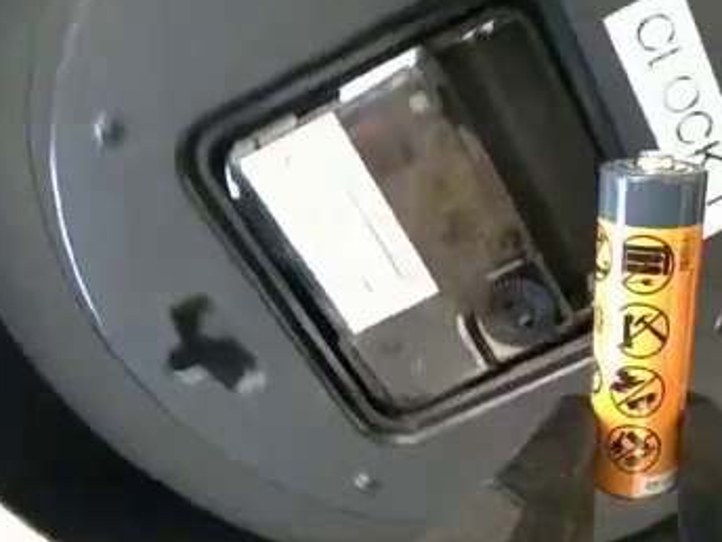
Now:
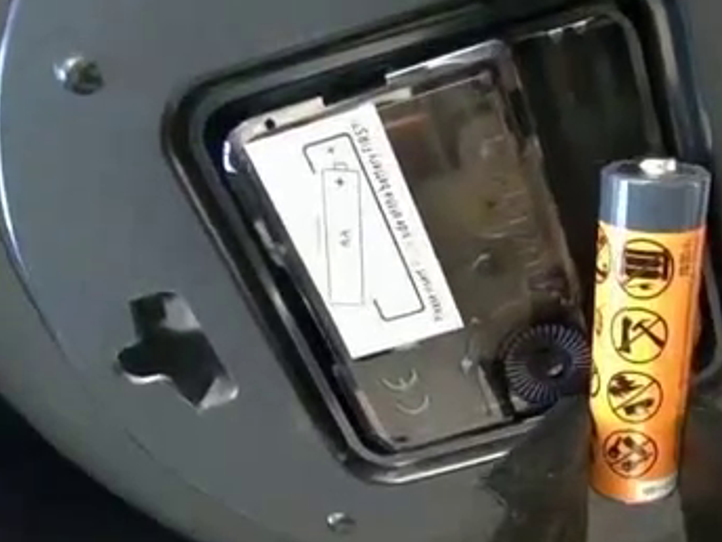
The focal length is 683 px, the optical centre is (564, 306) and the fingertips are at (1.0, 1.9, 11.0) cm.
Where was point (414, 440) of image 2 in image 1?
[416, 399]
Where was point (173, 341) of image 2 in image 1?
[205, 333]
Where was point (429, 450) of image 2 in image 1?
[430, 409]
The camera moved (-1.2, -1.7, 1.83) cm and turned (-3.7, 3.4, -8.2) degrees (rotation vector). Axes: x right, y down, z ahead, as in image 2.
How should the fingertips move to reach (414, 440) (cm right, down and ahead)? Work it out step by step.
In image 1: (416, 399)
Lens distortion: small
Without the rotation = (416, 399) rotated by (3.7, -3.4, 8.2) degrees = (365, 330)
Disparity in y = 330 - 440 = -110 px
Pixels from centre = 330 - 306 = 24 px
Depth = (focal length * move down - pixels from centre * move ahead) / disparity = (683 * (-1.7) - 24 * 1.83) / (-110) = (-1161.1 - 43.92) / (-110) = -1205.02 / (-110) = 11.0 cm
Right of the camera = (x - centre x) * depth / focal length = (414 - 564) * 11.0 / 683 = -2.4 cm
Down from the camera = (y - centre y) * depth / focal length = (440 - 306) * 11.0 / 683 = 2.2 cm
From the fingertips = (right, down, depth) - fingertips = (-2.4, 2.2, 11.0) - (1.0, 1.9, 11.0) = (-3.4, 0.3, 0.0) cm
Between the fingers? maybe
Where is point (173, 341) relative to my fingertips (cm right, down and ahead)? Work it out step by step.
In image 1: (205, 333)
Lens distortion: small
Without the rotation = (205, 333) rotated by (3.7, -3.4, 8.2) degrees = (154, 233)
Disparity in y = 233 - 341 = -108 px
Pixels from centre = 233 - 306 = -73 px
Depth = (focal length * move down - pixels from centre * move ahead) / disparity = (683 * (-1.7) - (-73) * 1.83) / (-108) = (-1161.1 - (-133.59)) / (-108) = -1027.51 / (-108) = 9.5 cm
Right of the camera = (x - centre x) * depth / focal length = (173 - 564) * 9.5 / 683 = -5.4 cm
Down from the camera = (y - centre y) * depth / focal length = (341 - 306) * 9.5 / 683 = 0.5 cm
From the fingertips = (right, down, depth) - fingertips = (-5.4, 0.5, 9.5) - (1.0, 1.9, 11.0) = (-6.4, -1.4, -1.5) cm
Between the fingers? no
